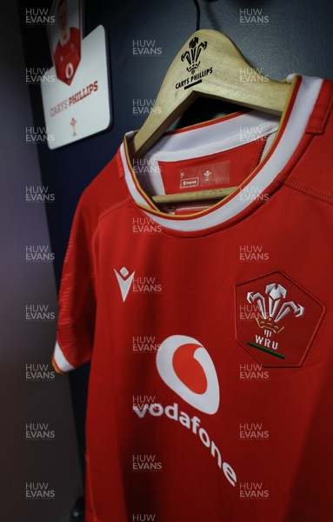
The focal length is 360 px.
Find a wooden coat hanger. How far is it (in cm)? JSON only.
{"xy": [212, 81], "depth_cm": 34.3}
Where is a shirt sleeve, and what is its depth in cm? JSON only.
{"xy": [76, 296], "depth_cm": 50.0}
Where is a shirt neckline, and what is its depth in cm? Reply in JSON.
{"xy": [251, 183], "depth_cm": 31.4}
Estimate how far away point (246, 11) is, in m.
0.403
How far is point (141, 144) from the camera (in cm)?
41.9
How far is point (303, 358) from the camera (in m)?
0.299
